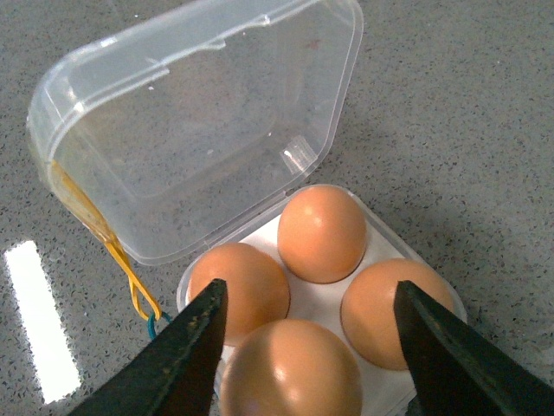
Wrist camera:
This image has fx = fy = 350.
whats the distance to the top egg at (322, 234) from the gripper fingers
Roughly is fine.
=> 47 mm.
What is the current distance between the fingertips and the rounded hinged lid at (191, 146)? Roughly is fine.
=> 172 mm.
